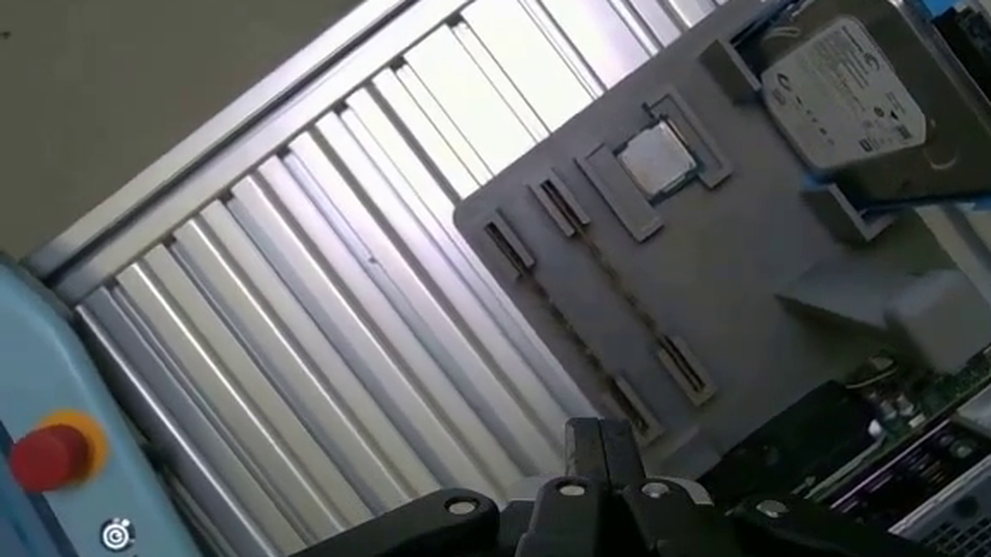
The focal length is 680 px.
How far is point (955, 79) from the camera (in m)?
0.226
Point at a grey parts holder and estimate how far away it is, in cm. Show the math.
Location: (646, 236)
Edges: (558, 357), (802, 175)
Size in pixels = √((802 - 558)² + (357 - 175)²) = 304 px
Real size ≈ 16.5 cm
Depth = focal length · real size / size in pixels = 680 · 16.5 / 304 = 36.9 cm
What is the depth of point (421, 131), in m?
0.371
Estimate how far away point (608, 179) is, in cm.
35.9
